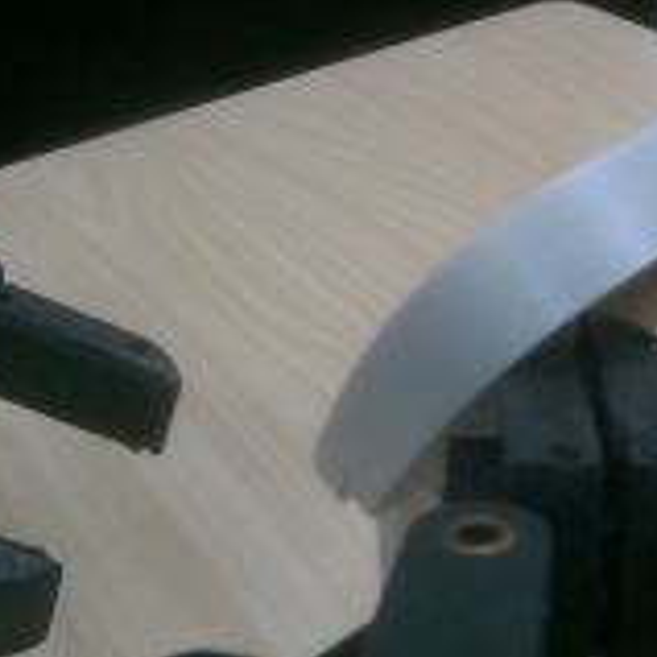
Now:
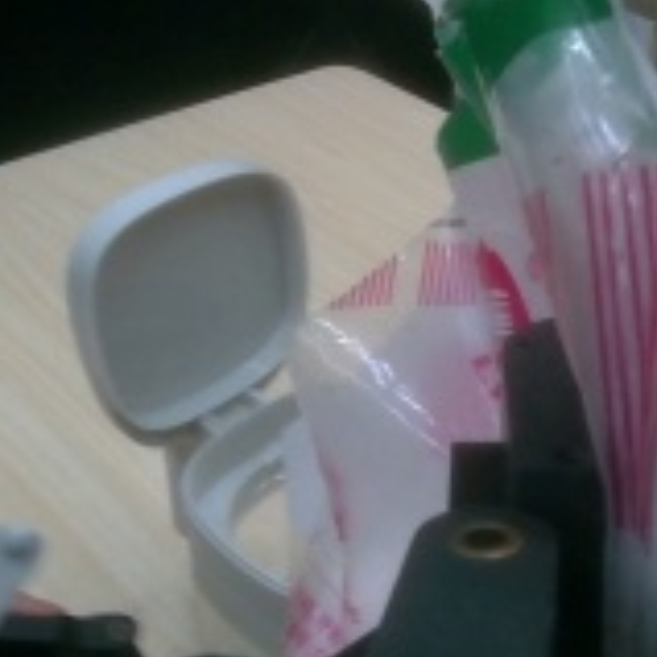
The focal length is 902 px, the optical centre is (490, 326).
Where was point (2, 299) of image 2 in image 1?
[161, 269]
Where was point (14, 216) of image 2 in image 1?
[181, 172]
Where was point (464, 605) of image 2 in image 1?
on the gripper
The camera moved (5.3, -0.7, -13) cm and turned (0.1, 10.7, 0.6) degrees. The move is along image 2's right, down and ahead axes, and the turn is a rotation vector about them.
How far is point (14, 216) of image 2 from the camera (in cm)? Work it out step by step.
Same point in image 1: (181, 172)
Lens distortion: small
Without the rotation = (181, 172) rotated by (-0.1, -10.7, -0.6) degrees = (-24, 165)
Shift in y = 165 - 216 = -51 px
Pixels from centre = 165 - 326 = -161 px
Depth = (focal length × move down - pixels from centre × move ahead) / shift = (902 × (-0.7) - (-161) × (-13)) / (-51) = (-631.4 - 2093) / (-51) = -2724.4 / (-51) = 53.4 cm
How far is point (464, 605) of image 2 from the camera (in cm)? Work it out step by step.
Same point in image 1: it moves with the camera, so can't triangulate
Depth ≈ 6.4 cm
